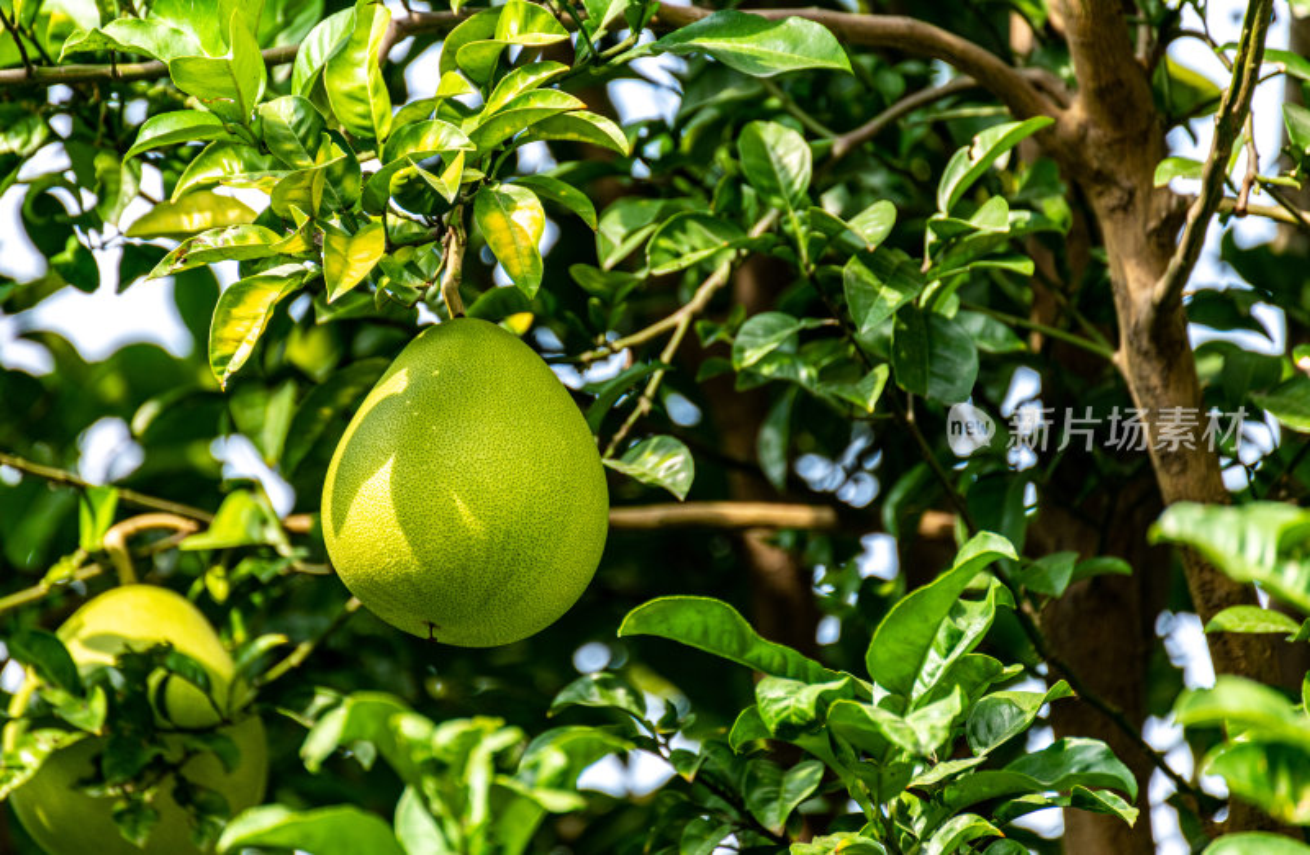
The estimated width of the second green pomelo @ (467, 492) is 15.2 cm.
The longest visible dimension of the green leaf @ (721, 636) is 9.8 cm.
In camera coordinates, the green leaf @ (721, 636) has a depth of 100.0 cm.
